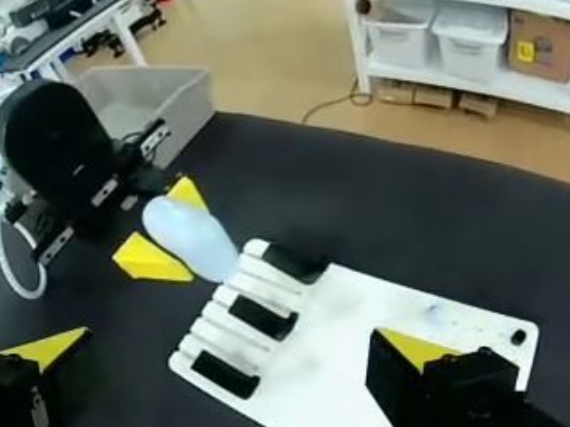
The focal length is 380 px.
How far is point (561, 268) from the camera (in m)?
0.259
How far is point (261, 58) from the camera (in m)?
2.296
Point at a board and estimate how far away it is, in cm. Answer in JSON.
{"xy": [338, 385], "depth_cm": 26.9}
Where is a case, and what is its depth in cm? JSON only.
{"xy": [186, 238], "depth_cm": 18.2}
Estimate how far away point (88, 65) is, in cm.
334.5
